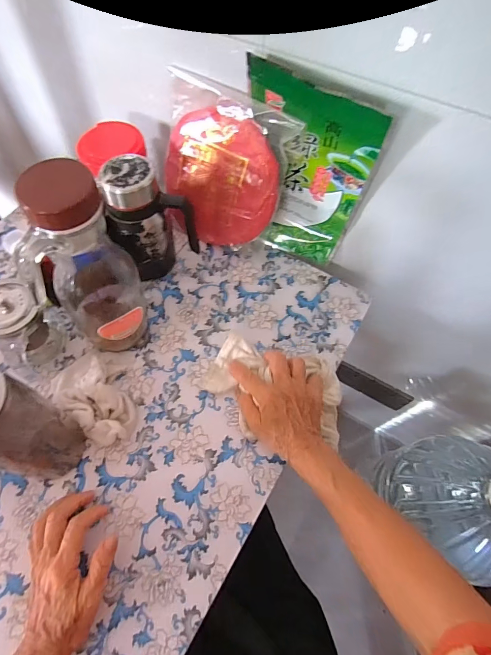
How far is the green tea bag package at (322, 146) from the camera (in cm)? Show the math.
Endpoints: (332, 91), (264, 241)
Real size ≈ 22.0 cm
Size in the image = √((332 − 264)² + (241 − 91)²) = 165 px
Focal length ≈ 370 px
Depth = focal length × real size ÷ size in the image = 370 × 22.0 ÷ 165 = 49.3 cm
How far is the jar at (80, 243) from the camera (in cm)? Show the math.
Endpoints: (29, 167), (118, 352)
Real size ≈ 22.7 cm
Size in the image = √((118 − 29)² + (352 − 167)²) = 205 px
Depth = focal length × real size ÷ size in the image = 370 × 22.7 ÷ 205 = 41.0 cm
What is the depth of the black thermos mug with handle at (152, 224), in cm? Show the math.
Endpoints: (101, 167), (174, 266)
Real size ≈ 16.8 cm
Size in the image = √((174 − 101)² + (266 − 167)²) = 123 px
Depth = focal length × real size ÷ size in the image = 370 × 16.8 ÷ 123 = 50.5 cm
